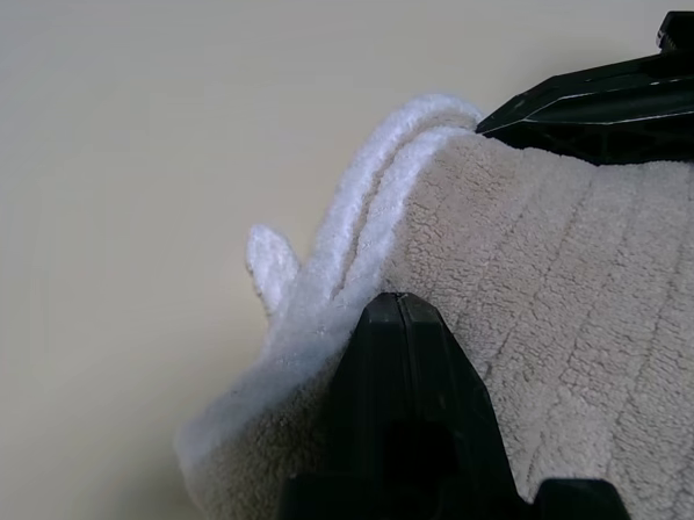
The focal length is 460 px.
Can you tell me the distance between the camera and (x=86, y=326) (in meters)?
0.146

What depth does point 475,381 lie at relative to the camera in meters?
0.115

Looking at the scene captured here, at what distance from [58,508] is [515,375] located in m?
0.128

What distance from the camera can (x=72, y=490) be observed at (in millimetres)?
117

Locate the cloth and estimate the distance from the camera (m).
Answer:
[457,248], 0.162 m

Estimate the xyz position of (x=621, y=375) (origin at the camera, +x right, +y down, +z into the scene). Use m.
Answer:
(0.081, 0.034, 0.131)

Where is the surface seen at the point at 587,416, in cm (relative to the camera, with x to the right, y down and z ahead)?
(6.8, 4.4, 12.6)

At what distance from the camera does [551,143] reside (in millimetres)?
143

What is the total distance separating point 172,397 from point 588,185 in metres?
0.167

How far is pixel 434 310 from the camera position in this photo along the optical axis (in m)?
0.142

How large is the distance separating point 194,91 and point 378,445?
0.191 meters

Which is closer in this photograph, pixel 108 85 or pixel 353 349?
pixel 353 349

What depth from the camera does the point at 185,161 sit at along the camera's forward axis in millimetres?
190

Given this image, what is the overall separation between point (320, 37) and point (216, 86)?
0.064m

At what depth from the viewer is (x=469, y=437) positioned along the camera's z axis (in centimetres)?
9.7

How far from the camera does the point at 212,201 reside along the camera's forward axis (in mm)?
175

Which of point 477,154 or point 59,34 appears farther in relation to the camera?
point 59,34
